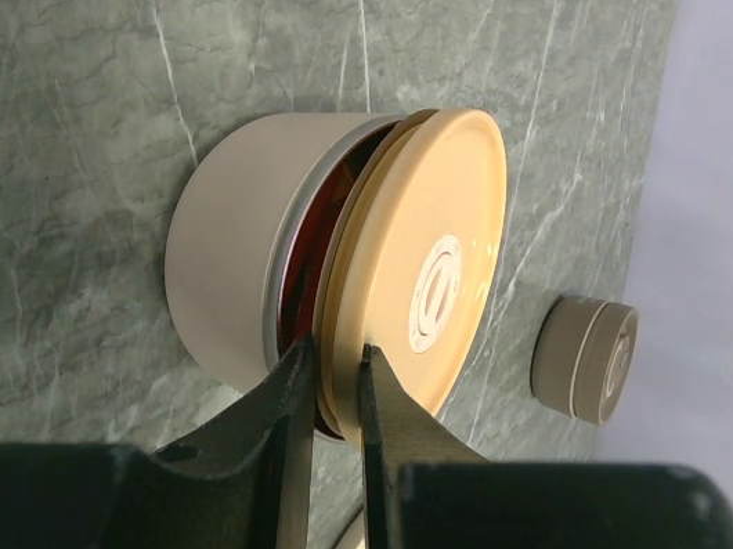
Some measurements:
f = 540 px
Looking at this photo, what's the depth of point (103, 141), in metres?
0.165m.

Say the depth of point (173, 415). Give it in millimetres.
206mm.

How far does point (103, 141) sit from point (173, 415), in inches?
4.1in.

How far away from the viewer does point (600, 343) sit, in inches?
18.4in.

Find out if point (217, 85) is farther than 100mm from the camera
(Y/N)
Y.

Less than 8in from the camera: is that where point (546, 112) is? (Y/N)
N.

